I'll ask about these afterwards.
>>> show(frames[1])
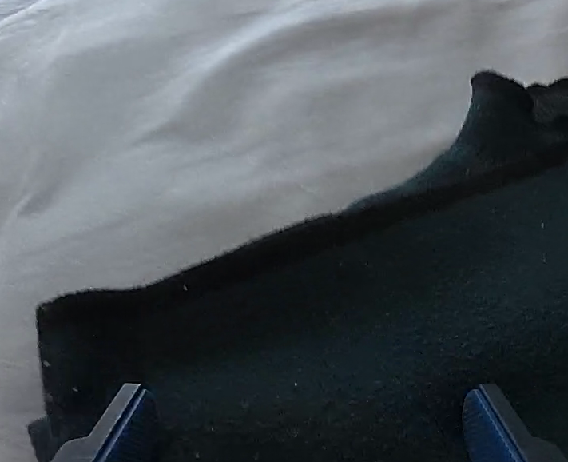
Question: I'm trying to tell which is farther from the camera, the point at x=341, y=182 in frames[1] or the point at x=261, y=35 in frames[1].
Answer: The point at x=261, y=35 in frames[1]

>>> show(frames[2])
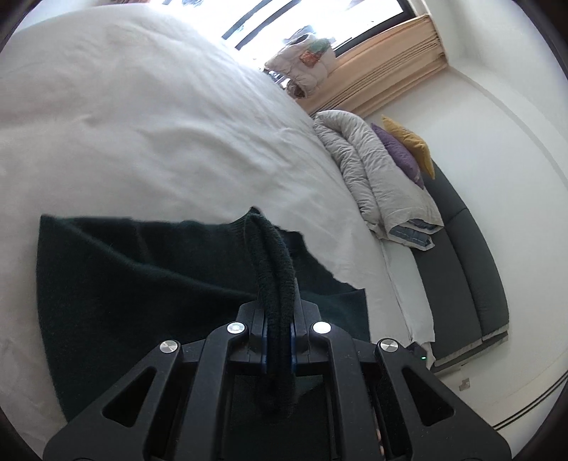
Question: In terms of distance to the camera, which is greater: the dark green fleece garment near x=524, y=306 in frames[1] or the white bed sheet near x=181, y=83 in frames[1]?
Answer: The white bed sheet

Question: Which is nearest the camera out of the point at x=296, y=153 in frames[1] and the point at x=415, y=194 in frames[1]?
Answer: The point at x=415, y=194 in frames[1]

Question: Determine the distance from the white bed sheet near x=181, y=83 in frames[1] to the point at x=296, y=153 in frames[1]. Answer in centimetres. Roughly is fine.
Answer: About 12 centimetres

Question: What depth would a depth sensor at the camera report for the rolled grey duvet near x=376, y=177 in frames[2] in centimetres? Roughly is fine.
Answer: About 106 centimetres

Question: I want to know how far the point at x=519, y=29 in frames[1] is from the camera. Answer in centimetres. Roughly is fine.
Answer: About 32 centimetres

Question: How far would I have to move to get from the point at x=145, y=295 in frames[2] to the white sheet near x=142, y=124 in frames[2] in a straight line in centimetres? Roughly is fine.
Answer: About 21 centimetres

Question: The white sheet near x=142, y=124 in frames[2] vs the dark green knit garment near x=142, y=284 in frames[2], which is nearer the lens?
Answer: The dark green knit garment

